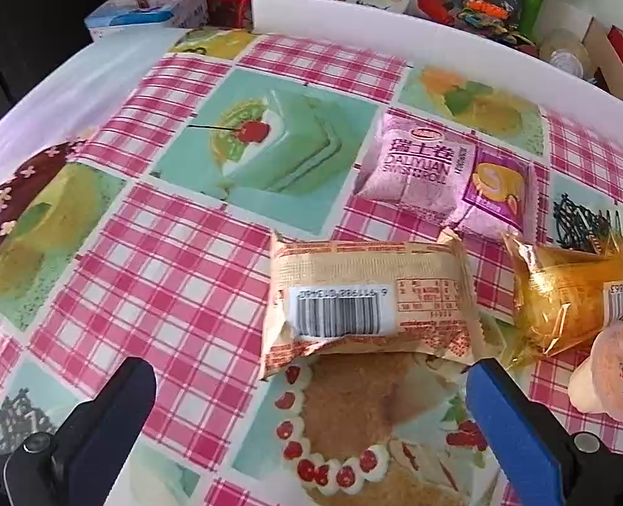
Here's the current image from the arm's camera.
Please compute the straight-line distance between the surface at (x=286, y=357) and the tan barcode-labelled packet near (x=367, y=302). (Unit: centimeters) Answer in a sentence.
That's roughly 3.8 centimetres.

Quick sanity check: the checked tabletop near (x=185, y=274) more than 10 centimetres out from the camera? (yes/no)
yes

